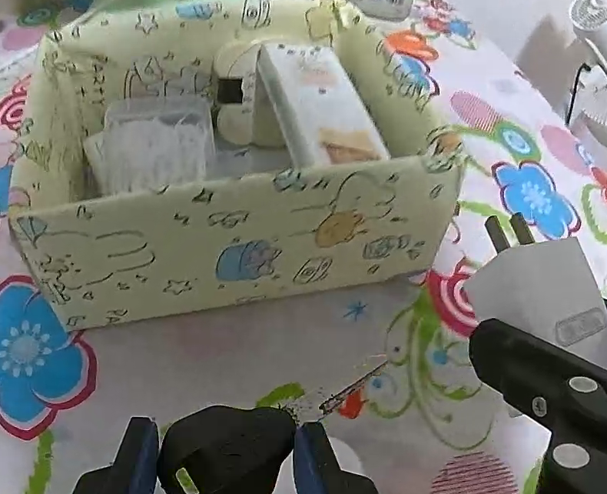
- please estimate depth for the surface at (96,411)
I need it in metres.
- 0.206 m
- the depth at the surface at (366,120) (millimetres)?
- 241 mm
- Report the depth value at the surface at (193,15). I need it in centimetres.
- 25.3 cm
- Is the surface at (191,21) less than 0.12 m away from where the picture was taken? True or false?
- false
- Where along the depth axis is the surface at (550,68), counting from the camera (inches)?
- 32.6 in
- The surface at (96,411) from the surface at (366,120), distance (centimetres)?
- 20.3 cm
